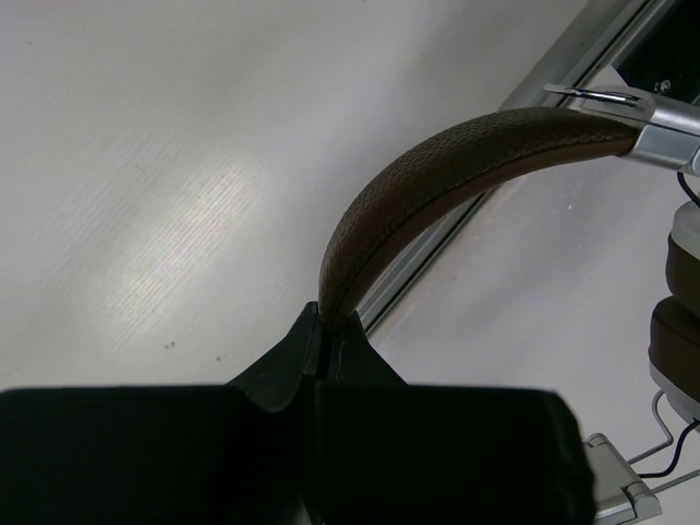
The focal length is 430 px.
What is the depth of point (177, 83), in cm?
31.3
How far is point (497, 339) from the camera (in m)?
0.390
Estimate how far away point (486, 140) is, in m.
0.107
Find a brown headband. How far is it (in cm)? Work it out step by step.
Position in the image: (494, 148)
Edge pixels: (321, 272), (581, 112)
Size in pixels = √((581 - 321)² + (272 - 112)²) = 305 px
Actual size ≈ 8.0 cm
Depth = focal length · actual size / size in pixels = 430 · 8.0 / 305 = 11.3 cm
